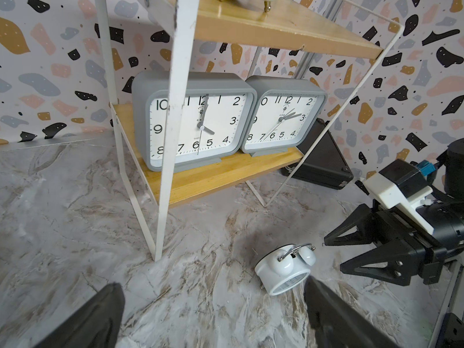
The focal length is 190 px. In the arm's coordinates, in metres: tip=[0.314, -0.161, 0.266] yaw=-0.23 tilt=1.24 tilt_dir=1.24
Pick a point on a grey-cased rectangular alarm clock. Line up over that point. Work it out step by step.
Grey-cased rectangular alarm clock: pixel (151, 82)
Where the gripper would land: below the picture
Gap right in the picture ≈ -0.066 m
Gap up in the picture ≈ 0.161 m
Picture right, in the arm's axes = (cos(yaw), sin(yaw)) = (cos(-0.23), sin(-0.23)) = (0.974, -0.228)
Picture up, in the arm's axes = (-sin(yaw), cos(yaw)) = (0.228, 0.974)
Move = gap right × picture right + gap up × picture up = -0.066 × (0.974, -0.228) + 0.161 × (0.228, 0.974) = (-0.028, 0.172) m
Goal = tip + move = (0.314, -0.161) + (-0.028, 0.172) = (0.286, 0.011) m
Distance to move = √((-0.028)² + 0.172²) = 0.174 m
Lined up already (within 0.02 m)? 0.174 ≥ 0.02, so no
